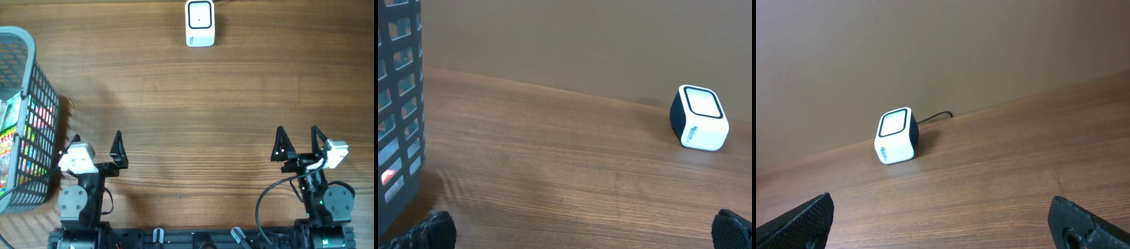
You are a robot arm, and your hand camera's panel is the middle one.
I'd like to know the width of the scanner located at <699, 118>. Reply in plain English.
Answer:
Maybe 4.5 inches.
